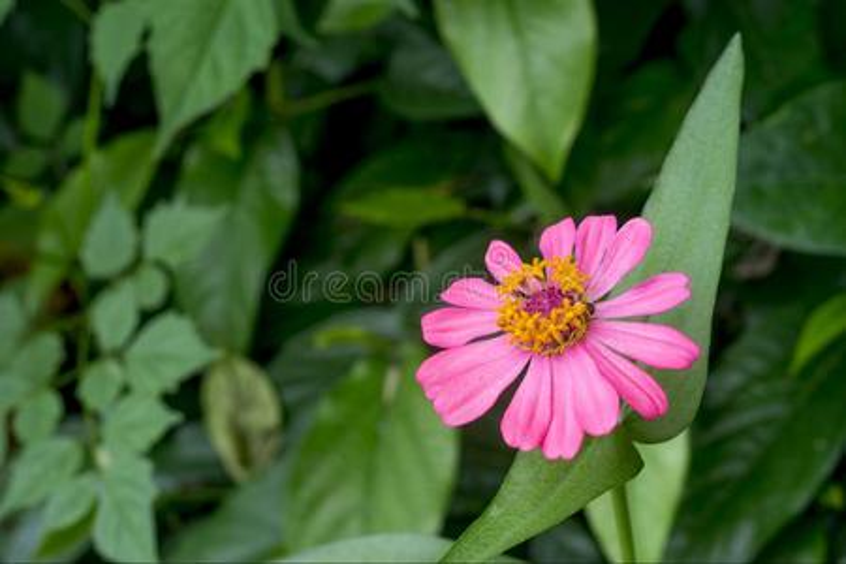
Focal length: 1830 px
**I wonder which is bigger, the pink petal at column 472, row 378 or the green leaf at column 692, row 230.
A) the green leaf
B) the pink petal**
A

**How far should the jaws open to grab the pink zinnia flower?
A) 0.012 metres
B) 0.111 metres
C) 0.053 metres
D) 0.025 metres**
C

**Exceeds 0.04 metres in width: the flower disc florets?
A) Yes
B) No**
B

**what depth is the flower disc florets at
A) 0.505 metres
B) 0.719 metres
C) 1.023 metres
D) 0.354 metres**
D

**At what distance from the camera does the pink zinnia flower appear?
A) 0.347 metres
B) 0.504 metres
C) 0.164 metres
D) 0.239 metres**
A

**What's the depth of the green leaf at column 692, row 230 in this frame?
A) 0.695 metres
B) 0.350 metres
C) 1.380 metres**
B

